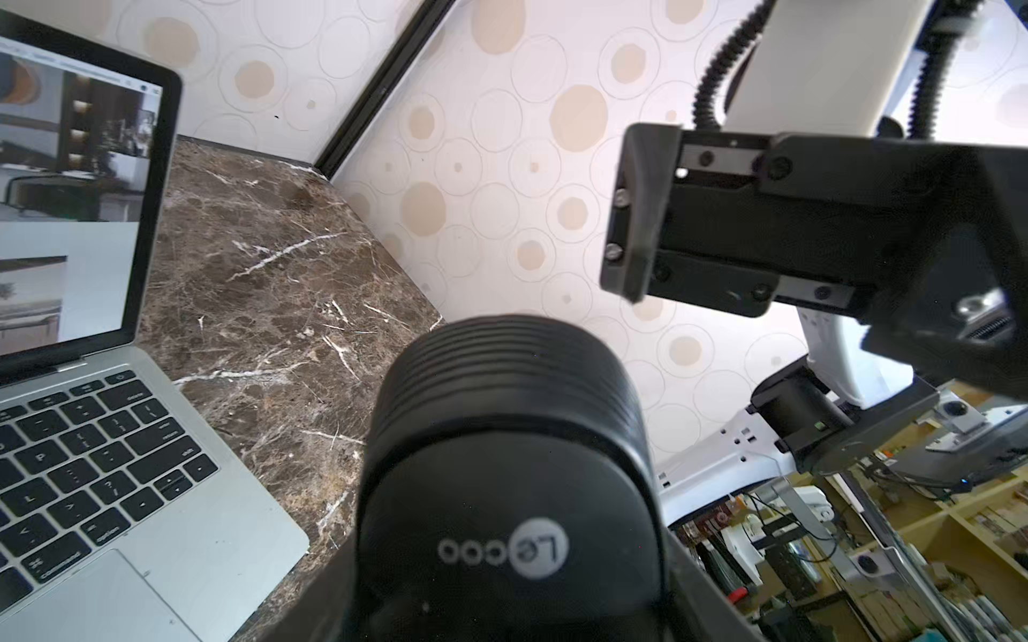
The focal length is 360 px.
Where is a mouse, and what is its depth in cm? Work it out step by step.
Pixel: (512, 472)
Edges: (360, 478), (654, 478)
Apparent span = 654 − 360 = 294 px
Actual span ≈ 5.0 cm
Depth = focal length × actual span / apparent span = 360 × 5.0 / 294 = 6.1 cm
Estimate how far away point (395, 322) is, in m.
0.598
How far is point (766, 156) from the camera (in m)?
0.130
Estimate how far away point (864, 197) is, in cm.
12.4
